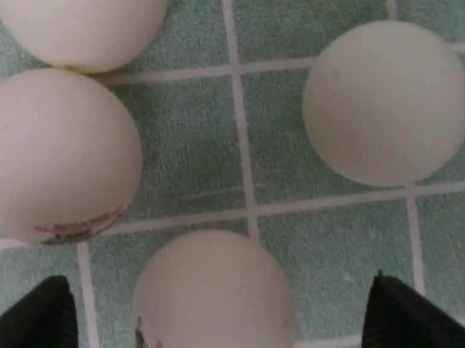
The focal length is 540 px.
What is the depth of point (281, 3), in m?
0.154
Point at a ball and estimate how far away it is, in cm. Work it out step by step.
Pixel: (389, 92)
Edges: (388, 21), (388, 186)
Apparent size = 186 - 21 = 165 px
Physical size: about 4.0 cm
Depth = focal length * physical size / apparent size = 540 * 4.0 / 165 = 13.1 cm
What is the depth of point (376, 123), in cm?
12.8
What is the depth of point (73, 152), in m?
0.116
